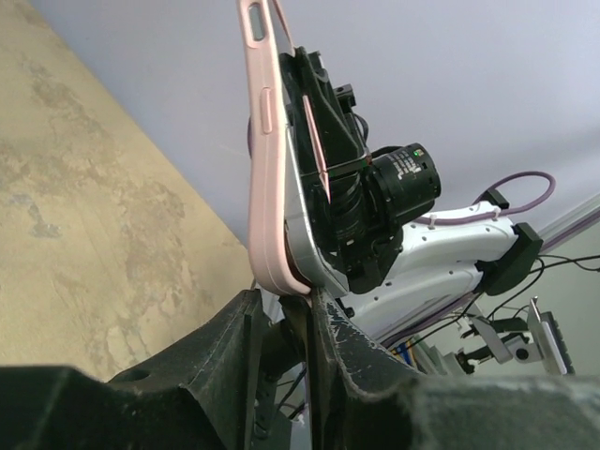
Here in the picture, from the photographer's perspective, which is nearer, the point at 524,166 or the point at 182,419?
the point at 182,419

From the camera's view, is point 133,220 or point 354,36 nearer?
point 133,220

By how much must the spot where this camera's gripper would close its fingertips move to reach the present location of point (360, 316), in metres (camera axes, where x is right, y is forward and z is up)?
(0.079, 0.339, -0.084)

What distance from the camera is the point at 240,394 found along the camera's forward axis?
0.093 meters

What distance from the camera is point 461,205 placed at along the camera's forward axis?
0.755 m

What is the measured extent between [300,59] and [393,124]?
53.1 cm

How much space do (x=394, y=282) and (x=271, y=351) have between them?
0.181 meters

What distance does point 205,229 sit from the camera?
2.246 feet

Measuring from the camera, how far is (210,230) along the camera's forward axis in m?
0.698

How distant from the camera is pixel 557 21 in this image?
25.21 inches

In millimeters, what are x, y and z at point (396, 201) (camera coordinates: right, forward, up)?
(83, 348, 21)

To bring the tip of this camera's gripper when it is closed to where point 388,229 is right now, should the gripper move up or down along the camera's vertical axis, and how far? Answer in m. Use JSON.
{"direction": "up", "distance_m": 0.022}

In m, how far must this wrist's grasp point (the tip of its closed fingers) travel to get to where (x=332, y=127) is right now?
0.130

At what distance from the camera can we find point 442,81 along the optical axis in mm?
682

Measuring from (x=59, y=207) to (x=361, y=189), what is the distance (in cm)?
32.4

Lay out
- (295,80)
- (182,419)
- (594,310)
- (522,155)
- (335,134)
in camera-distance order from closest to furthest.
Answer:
(182,419), (295,80), (335,134), (522,155), (594,310)

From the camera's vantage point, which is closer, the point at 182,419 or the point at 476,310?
the point at 182,419

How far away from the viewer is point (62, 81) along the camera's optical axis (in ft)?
1.950

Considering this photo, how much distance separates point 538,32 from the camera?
0.648m

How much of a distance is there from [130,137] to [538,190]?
728 mm

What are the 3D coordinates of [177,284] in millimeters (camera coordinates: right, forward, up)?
(-160, 527, -78)

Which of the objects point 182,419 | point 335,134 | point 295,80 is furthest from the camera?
point 335,134

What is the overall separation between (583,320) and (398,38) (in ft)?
8.694

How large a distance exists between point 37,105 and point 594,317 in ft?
10.087

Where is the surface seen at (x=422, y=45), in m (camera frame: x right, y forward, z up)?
(0.203, 0.666, 0.298)

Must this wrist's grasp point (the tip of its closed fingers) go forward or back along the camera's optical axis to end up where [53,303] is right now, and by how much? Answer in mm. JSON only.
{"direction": "forward", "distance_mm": 210}

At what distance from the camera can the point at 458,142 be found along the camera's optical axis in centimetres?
71.6
